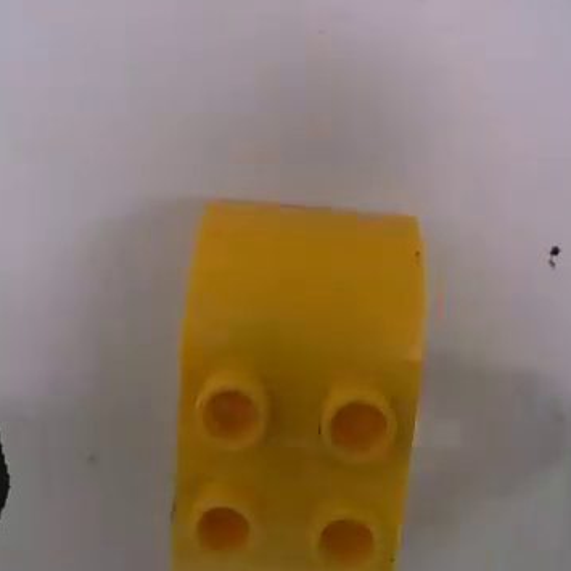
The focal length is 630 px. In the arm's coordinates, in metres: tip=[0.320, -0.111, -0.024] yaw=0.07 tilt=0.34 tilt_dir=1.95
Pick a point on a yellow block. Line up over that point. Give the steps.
Yellow block: pixel (306, 299)
Going straight down, the gripper lands at: (296, 449)
Gap right in the image ≈ 0.002 m
Gap up in the image ≈ 0.026 m
Image right, in the arm's axes = (cos(yaw), sin(yaw)) = (cos(0.07), sin(0.07)) = (0.998, 0.070)
Image up, in the arm's axes = (-sin(yaw), cos(yaw)) = (-0.070, 0.998)
Move = gap right × image right + gap up × image up = 0.002 × (0.998, 0.070) + 0.026 × (-0.070, 0.998) = (0.000, 0.026) m
New position = tip + move = (0.320, -0.111) + (0.000, 0.026) = (0.320, -0.085) m
Length of the move = √(0.000² + 0.026²) = 0.026 m
Lined up already (within 0.02 m)? 0.026 ≥ 0.02, so no
